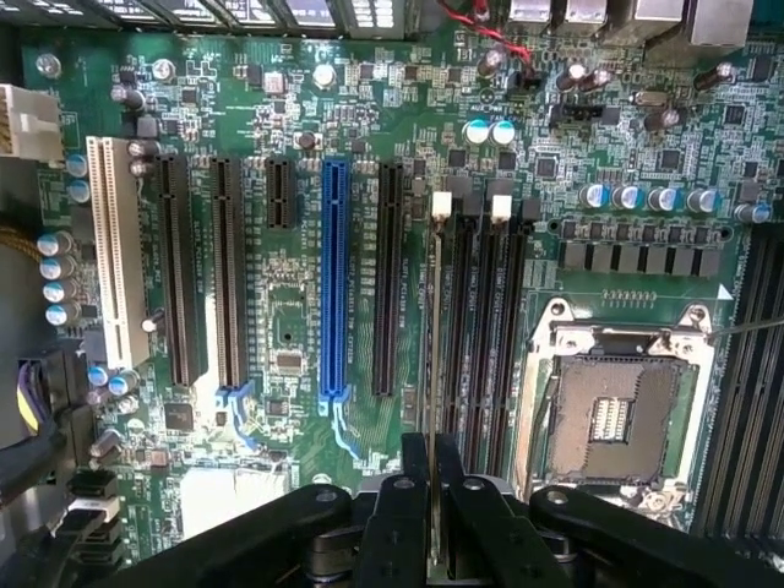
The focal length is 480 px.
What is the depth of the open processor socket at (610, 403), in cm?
20.4
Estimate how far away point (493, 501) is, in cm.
9.9
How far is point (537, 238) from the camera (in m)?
0.185
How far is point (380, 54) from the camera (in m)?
0.172
